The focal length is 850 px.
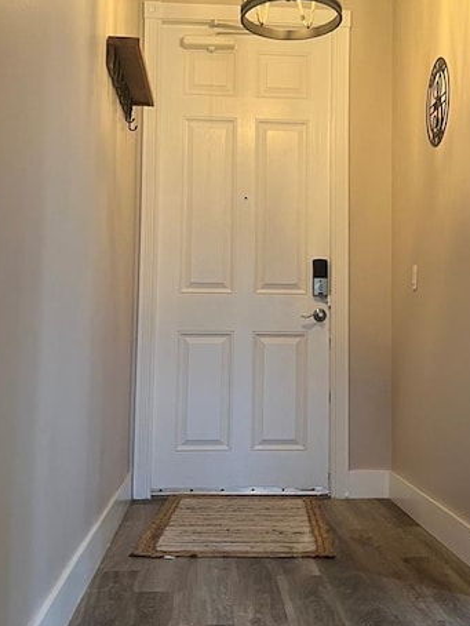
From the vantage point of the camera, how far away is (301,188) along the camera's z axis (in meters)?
4.26

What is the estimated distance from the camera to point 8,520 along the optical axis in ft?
5.54

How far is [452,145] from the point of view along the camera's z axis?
314cm

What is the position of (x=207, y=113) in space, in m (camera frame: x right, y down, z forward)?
(-0.14, -1.00, 4.25)

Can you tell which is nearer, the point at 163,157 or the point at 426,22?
the point at 426,22

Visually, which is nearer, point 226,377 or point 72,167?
point 72,167

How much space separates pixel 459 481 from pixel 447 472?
158mm

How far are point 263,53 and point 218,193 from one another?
0.76 m

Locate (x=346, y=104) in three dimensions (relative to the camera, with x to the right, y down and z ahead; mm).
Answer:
(563, -1056, 4200)

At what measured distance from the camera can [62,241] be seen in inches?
85.8

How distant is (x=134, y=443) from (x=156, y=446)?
0.41 ft

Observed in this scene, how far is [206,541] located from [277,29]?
1.88 meters

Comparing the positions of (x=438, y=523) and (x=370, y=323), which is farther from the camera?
(x=370, y=323)

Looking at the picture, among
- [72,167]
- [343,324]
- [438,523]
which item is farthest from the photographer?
[343,324]

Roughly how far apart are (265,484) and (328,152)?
1.67 metres

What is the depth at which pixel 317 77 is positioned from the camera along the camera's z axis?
4.25m

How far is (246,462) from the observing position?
4.22m

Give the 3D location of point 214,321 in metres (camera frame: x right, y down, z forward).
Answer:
(-0.10, 0.04, 4.24)

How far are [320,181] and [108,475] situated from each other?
1.83m

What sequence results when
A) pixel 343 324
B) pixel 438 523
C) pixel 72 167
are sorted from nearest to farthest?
pixel 72 167, pixel 438 523, pixel 343 324

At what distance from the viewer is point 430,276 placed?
344 centimetres

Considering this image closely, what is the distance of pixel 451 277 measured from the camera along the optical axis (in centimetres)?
316

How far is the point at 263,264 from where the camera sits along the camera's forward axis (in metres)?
4.24
